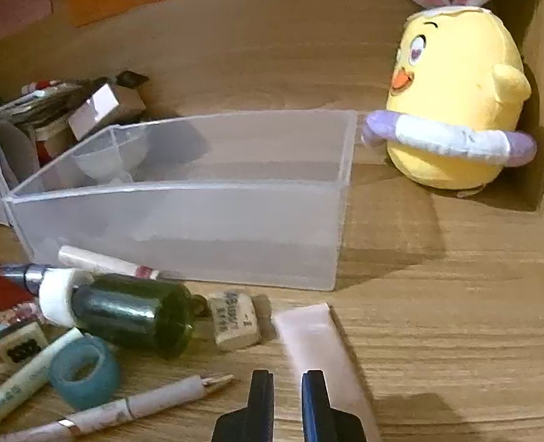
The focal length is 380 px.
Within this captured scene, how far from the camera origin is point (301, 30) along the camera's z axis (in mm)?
396

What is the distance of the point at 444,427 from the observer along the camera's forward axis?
0.14m

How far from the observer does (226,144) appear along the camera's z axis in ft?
1.18

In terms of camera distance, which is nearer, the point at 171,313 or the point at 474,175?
the point at 171,313

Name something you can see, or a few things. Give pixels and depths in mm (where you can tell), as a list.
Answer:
- clear plastic bin (180,227)
- pen (119,413): 151 mm
- teal tape roll (85,370)
- flat pink tube (326,355): 182 mm
- green bottle (131,316): 178 mm
- yellow plush chick (460,87): 256 mm

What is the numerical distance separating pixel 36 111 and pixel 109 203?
250mm

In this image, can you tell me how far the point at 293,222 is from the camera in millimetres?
206

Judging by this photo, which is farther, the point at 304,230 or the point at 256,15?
the point at 256,15

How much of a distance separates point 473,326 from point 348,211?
0.497 feet

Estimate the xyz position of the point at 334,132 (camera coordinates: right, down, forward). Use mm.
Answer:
(55, -80, 330)

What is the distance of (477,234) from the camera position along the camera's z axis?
0.27 m

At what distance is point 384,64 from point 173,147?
0.25 meters

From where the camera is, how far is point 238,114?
1.115ft

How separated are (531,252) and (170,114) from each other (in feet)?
1.42

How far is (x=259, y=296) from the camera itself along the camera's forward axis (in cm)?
23.1

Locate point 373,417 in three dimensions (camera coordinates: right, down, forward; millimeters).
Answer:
(46, 86, 147)

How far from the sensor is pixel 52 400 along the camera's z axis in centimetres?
16.9

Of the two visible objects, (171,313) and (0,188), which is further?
(0,188)
